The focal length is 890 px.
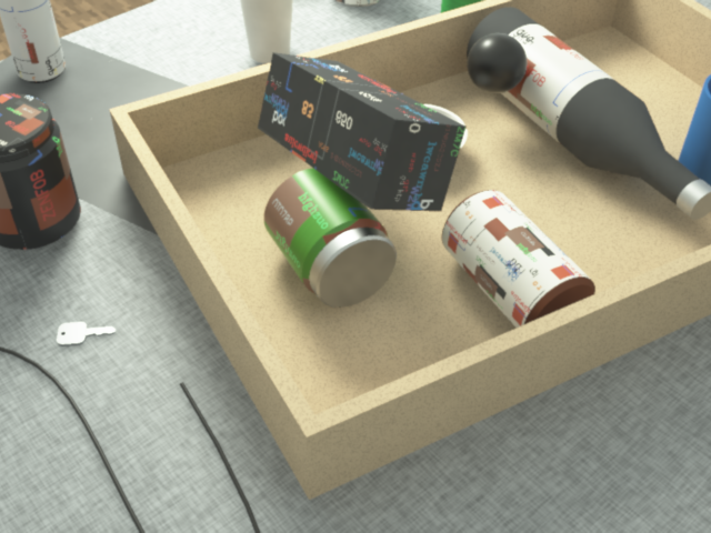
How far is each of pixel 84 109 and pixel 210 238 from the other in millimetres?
254

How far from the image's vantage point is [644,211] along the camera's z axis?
0.82 meters

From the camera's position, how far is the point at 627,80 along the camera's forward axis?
0.97m

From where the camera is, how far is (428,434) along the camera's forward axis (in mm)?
633

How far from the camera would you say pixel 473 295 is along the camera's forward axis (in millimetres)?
743

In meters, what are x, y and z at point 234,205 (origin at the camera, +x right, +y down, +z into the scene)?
(-0.111, -0.056, 0.819)

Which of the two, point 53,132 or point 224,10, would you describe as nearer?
point 53,132

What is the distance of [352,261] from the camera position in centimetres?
69.1

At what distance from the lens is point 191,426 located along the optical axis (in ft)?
2.13

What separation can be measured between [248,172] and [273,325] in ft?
0.65

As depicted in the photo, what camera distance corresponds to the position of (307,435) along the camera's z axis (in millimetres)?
557

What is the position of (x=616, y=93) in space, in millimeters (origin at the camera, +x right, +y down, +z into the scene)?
(235, -156, 819)

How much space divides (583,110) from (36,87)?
0.57 m

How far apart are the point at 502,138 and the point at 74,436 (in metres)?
0.50

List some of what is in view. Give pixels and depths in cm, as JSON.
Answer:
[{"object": "bottle", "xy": [593, 113], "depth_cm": 81.5}, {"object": "ball", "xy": [497, 62], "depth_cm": 83.8}, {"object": "jar", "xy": [329, 239], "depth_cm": 68.6}]

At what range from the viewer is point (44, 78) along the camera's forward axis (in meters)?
0.96
